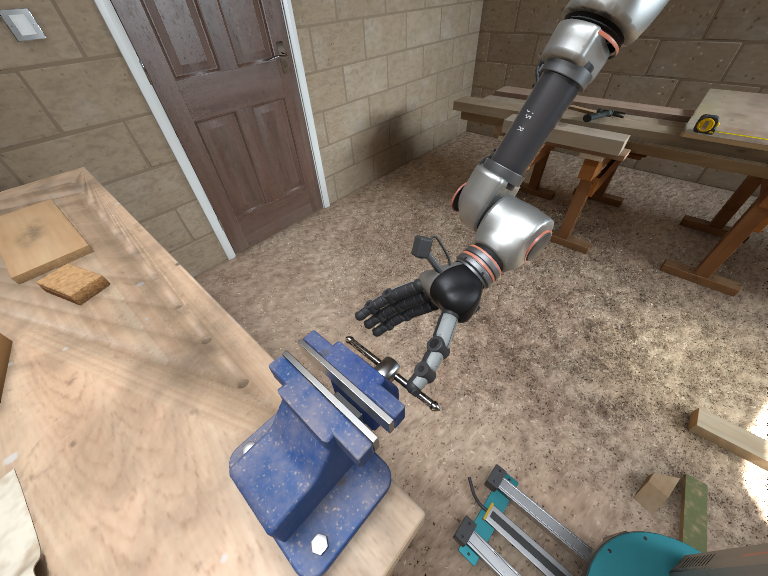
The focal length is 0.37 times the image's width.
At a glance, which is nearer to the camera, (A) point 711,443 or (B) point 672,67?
(A) point 711,443

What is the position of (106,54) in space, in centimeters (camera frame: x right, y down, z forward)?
(-114.9, -96.7, 127.9)

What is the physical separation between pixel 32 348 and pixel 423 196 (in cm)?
243.1

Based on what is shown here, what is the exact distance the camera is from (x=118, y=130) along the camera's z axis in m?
1.409

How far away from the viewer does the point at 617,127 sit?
150.2 centimetres

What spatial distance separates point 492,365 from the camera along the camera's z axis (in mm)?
1442

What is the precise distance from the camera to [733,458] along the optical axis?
112.8cm

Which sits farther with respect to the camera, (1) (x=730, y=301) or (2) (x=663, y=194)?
(2) (x=663, y=194)

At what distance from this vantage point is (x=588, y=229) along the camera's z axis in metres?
2.150

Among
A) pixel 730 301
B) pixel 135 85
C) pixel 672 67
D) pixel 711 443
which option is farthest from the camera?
pixel 672 67

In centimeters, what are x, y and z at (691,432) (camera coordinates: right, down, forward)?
(119.6, 56.2, 120.1)

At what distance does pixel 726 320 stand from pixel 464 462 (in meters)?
1.559

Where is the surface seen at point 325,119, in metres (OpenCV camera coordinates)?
(-0.411, -1.183, 2.169)

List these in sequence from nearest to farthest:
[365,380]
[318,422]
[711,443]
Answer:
[318,422] < [365,380] < [711,443]

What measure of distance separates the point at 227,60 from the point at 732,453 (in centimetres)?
278.9

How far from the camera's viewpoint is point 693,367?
1.385 meters

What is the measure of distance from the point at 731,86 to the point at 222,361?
3474 mm

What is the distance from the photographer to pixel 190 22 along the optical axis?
4.683ft

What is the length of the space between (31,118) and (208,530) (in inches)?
68.57

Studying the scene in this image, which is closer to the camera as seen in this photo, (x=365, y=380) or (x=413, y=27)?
(x=365, y=380)

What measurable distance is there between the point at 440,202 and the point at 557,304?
48.64 inches

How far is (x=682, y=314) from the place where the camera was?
1.604m

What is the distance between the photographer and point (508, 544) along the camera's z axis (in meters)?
0.991
